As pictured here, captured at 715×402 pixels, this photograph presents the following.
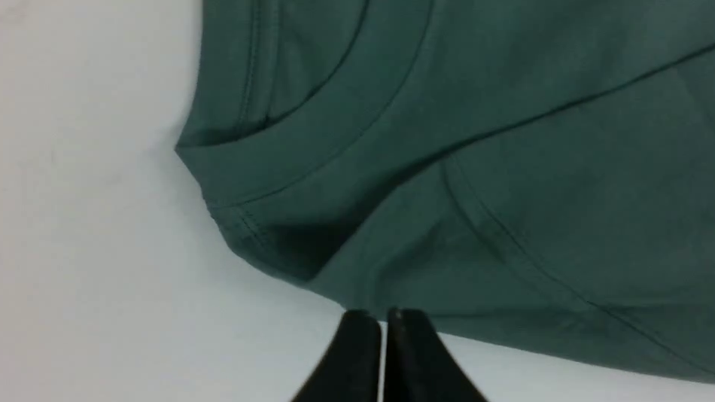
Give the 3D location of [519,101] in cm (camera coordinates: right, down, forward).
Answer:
(5.9, -3.7, 24.8)

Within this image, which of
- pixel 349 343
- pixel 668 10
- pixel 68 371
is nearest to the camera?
pixel 349 343

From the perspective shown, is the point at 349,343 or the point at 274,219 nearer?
the point at 349,343

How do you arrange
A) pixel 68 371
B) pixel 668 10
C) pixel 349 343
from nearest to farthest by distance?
pixel 349 343
pixel 668 10
pixel 68 371

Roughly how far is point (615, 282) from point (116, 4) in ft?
0.719

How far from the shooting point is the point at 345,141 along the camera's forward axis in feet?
0.852

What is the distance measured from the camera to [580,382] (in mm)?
277

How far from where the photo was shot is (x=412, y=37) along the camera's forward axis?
0.249m

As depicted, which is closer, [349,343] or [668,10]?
[349,343]

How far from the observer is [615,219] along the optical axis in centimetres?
25.4

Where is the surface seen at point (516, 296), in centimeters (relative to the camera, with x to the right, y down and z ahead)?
(6.2, 3.8, 26.6)

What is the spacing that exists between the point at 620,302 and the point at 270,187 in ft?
0.468

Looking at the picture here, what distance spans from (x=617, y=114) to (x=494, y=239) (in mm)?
64

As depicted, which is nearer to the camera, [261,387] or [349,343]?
[349,343]

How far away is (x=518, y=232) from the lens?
0.259 meters

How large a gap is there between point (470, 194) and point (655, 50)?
0.276ft

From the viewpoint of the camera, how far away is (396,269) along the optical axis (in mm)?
265

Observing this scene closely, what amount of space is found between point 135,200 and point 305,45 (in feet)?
0.311

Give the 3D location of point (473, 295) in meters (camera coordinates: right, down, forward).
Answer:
(0.046, 0.037, 0.267)

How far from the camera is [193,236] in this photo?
0.917ft

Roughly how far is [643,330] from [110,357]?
0.720 feet

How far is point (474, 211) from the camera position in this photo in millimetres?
259

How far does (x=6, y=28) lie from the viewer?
26.8 cm
